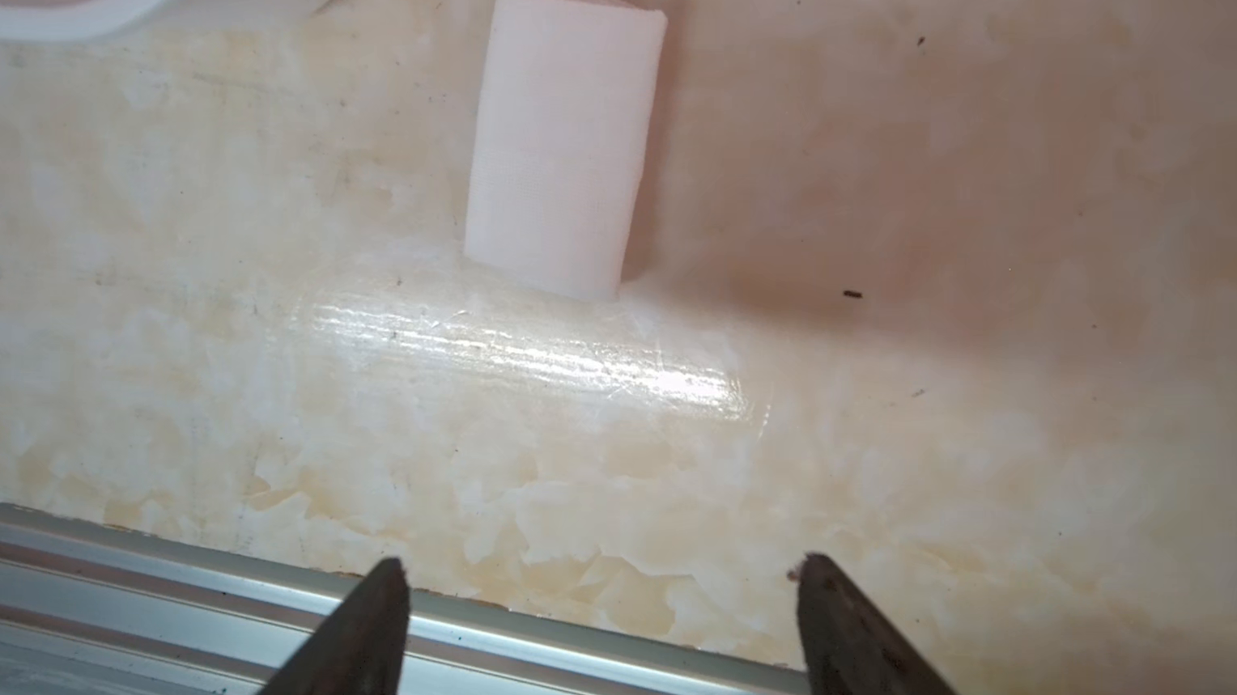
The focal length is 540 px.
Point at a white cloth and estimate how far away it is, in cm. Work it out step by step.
Location: (575, 45)
Opposite edges: (477, 123), (644, 151)
Size in pixels = sqrt((644 - 477)^2 + (151 - 123)^2) = 169 px
Physical size ≈ 5.0 cm
Distance = focal length * physical size / size in pixels = 540 * 5.0 / 169 = 16.0 cm
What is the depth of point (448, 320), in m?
0.179
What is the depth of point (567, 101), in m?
0.157
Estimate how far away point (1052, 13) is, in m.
0.143
